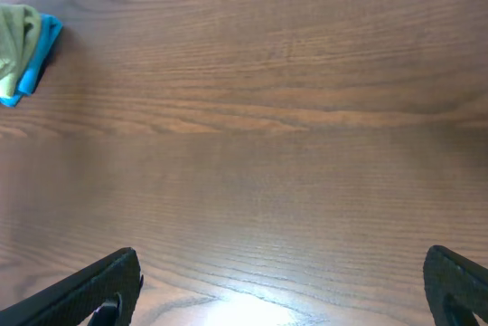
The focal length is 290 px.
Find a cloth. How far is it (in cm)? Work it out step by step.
Pixel: (51, 26)
Edges: (11, 106), (54, 17)
Size in pixels = sqrt((54 - 11)^2 + (106 - 17)^2) = 99 px
True size: about 16.2 cm
Depth = focal length * true size / size in pixels = 290 * 16.2 / 99 = 47.5 cm
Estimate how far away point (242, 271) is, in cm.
29.9
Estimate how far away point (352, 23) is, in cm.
32.5
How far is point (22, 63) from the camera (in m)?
0.45
